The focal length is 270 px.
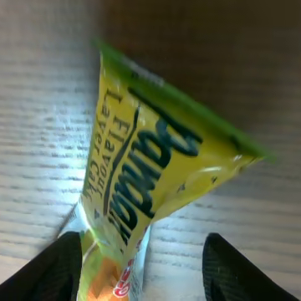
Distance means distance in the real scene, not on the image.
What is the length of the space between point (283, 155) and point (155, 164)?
0.204ft

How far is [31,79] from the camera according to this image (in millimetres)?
97

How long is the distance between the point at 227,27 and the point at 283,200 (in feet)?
0.242

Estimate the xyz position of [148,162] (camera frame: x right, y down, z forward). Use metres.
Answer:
(-0.001, 0.003, 0.072)

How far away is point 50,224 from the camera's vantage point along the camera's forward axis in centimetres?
12.5

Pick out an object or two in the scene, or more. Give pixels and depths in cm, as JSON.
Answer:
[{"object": "pandan packet", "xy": [146, 176], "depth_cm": 7.3}]

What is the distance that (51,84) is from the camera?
0.320ft

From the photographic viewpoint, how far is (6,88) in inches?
3.86

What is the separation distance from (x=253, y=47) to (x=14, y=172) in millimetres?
104

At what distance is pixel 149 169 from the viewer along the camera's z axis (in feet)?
0.236

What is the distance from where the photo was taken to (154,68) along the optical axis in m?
0.095

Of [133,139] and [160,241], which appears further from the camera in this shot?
[160,241]

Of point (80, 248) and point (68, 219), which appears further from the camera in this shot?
point (68, 219)

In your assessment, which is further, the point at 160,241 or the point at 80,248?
the point at 160,241

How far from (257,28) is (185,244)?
0.094 m

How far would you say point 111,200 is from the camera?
3.19 inches

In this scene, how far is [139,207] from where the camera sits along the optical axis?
2.99 inches

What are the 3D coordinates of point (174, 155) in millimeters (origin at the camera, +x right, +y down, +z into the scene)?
(6, 1, 69)
